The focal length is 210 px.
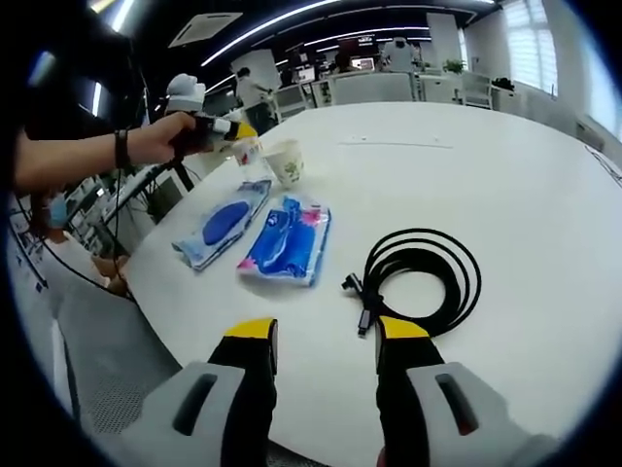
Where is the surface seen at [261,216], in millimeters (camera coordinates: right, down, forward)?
(-102, -21, 348)

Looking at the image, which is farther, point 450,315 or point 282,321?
point 282,321

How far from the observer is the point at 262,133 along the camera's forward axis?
3430 mm

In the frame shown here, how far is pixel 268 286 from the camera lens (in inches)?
9.29

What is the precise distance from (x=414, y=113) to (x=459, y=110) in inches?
9.61

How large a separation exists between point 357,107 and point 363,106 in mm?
35

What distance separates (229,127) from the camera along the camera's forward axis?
30.4 centimetres

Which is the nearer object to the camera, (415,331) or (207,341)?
(415,331)

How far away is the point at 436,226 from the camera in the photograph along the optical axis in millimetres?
237

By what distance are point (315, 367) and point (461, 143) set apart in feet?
1.767

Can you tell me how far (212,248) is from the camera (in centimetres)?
30.7

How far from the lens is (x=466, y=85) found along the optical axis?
1818 mm

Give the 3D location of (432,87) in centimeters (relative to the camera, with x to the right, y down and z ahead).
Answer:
(158.8, -199.4, 206.1)

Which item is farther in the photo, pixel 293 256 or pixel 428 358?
pixel 293 256

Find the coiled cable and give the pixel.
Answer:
[420,279]

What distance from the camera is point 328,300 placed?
20.5 centimetres

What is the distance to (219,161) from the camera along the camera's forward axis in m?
3.421

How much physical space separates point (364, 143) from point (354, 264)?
36.3cm
